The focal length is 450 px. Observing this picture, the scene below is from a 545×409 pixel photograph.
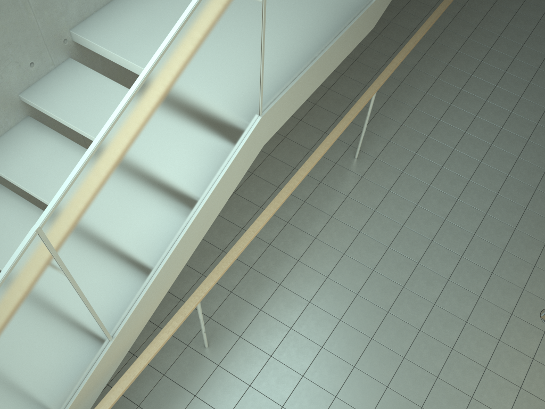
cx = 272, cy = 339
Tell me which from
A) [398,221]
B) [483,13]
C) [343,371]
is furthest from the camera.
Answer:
[483,13]

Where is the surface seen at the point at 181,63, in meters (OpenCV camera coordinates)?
(-0.39, -1.17, 1.91)

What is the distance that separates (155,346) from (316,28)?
2.22 meters

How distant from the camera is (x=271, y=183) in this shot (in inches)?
184

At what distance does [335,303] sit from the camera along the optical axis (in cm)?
414

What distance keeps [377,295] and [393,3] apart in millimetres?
4576

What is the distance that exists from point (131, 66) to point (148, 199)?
142 cm

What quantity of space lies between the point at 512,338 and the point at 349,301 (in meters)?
1.50

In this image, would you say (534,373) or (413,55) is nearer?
(534,373)

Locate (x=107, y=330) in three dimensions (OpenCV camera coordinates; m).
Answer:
(-0.93, -0.05, 2.55)

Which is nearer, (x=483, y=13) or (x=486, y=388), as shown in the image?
(x=486, y=388)

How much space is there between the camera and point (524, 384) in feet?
12.8

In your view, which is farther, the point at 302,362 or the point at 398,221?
the point at 398,221

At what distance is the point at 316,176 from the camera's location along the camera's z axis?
4753 millimetres

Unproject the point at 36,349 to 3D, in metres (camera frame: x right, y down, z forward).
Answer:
(-1.09, 0.04, 2.10)

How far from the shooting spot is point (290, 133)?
16.4ft

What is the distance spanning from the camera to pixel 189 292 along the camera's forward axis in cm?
410

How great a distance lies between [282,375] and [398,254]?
1.72 metres

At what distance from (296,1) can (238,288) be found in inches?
87.5

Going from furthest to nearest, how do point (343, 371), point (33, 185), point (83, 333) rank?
1. point (343, 371)
2. point (33, 185)
3. point (83, 333)

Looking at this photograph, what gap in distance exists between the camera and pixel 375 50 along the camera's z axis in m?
5.67

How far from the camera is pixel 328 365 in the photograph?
388 centimetres

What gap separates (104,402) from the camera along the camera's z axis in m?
2.78
